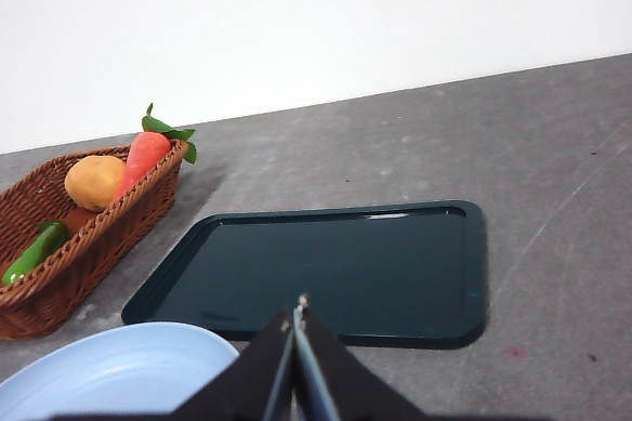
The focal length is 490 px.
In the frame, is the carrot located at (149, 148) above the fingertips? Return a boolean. True.
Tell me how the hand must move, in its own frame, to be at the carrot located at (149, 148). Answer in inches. It's 5.9 inches left, 1.5 inches down and 15.5 inches forward.
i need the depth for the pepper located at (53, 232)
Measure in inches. It's 18.3 inches away.
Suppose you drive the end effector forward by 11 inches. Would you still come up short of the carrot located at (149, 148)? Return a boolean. true
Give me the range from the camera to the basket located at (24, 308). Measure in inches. It's 14.0 inches away.
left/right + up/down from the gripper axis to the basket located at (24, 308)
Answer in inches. Shift 7.7 inches left and 4.4 inches down.
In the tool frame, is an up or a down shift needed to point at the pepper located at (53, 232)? It's down.
